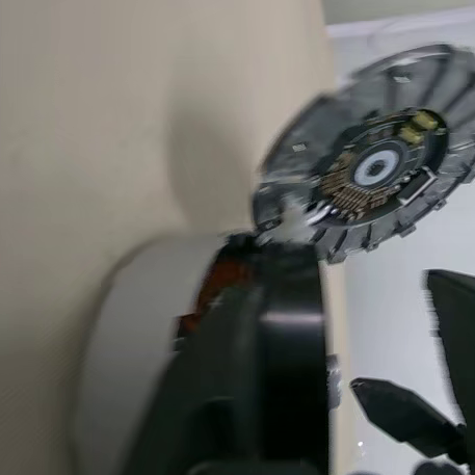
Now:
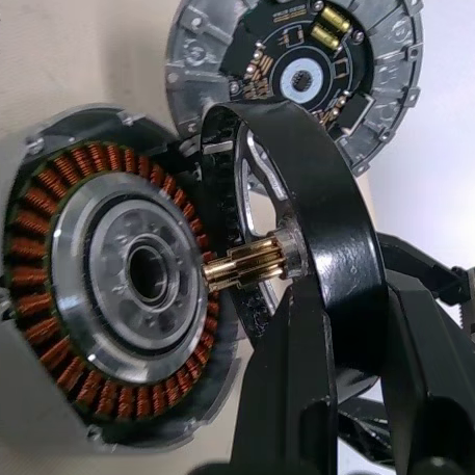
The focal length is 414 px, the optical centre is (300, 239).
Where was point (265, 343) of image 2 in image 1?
on the gripper
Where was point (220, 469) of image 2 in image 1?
on the gripper
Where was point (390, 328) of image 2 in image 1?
on the gripper
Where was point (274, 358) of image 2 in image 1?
on the gripper
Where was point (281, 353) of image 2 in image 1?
on the gripper
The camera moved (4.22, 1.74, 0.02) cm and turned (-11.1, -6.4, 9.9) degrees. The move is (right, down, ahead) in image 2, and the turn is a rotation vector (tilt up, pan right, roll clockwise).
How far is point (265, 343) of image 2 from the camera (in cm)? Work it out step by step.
Same point in image 1: it moves with the camera, so can't triangulate
Depth by eye: about 7.3 cm
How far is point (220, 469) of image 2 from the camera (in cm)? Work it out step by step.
Same point in image 1: it moves with the camera, so can't triangulate
Depth by eye: about 5.2 cm
